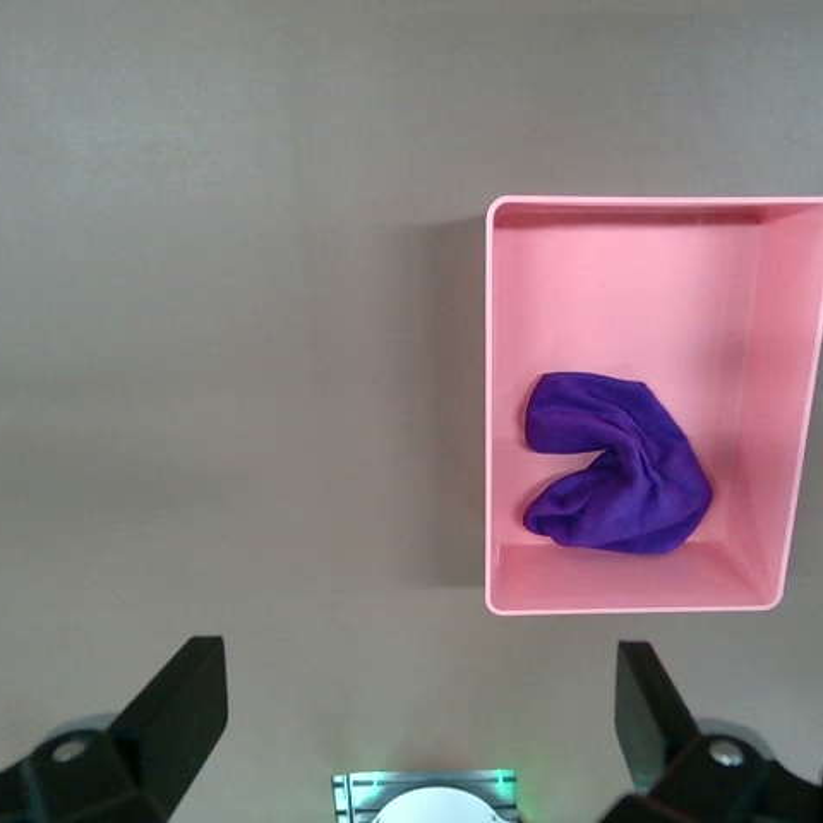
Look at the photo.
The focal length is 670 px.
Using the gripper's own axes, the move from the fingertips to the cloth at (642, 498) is 155 millimeters right, 54 millimeters down and 381 millimeters forward.
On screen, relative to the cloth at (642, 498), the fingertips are lower.
